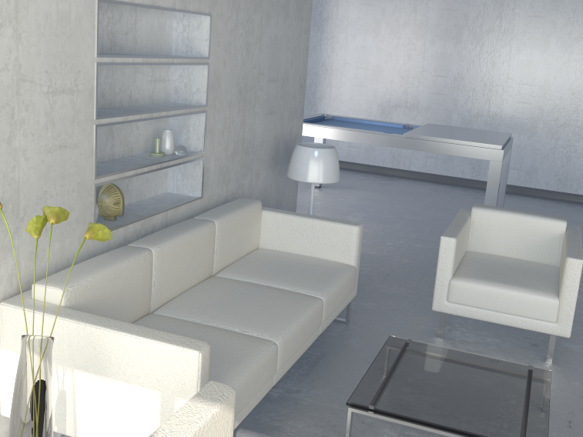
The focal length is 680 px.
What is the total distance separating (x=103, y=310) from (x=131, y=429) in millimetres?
520

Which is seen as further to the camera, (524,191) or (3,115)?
(524,191)

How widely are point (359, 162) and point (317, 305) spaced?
5.62 m

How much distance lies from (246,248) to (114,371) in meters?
1.62

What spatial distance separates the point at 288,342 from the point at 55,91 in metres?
1.37

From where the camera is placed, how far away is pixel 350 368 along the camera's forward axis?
136 inches

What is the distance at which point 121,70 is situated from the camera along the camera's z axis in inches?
129

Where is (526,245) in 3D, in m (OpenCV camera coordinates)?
(1.44, 0.17, 4.14)

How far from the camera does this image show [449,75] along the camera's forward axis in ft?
26.5

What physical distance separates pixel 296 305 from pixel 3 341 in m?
1.25

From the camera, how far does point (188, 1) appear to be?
3321mm

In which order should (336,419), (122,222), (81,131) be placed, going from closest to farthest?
(81,131) < (336,419) < (122,222)

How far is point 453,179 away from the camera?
8.31 meters

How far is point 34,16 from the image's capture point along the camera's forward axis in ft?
7.93

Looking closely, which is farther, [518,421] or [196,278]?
[196,278]

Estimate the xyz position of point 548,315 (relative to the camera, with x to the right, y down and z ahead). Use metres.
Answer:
(1.37, 0.52, 3.59)

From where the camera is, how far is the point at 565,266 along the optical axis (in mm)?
3524

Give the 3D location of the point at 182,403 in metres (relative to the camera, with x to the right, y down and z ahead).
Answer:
(-0.35, 0.60, 2.26)

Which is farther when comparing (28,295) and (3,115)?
(28,295)

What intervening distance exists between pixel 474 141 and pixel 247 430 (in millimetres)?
3830

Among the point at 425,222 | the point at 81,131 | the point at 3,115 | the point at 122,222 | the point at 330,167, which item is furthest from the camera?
the point at 425,222

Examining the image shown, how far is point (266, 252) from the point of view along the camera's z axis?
12.9ft

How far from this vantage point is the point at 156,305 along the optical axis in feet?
10.1
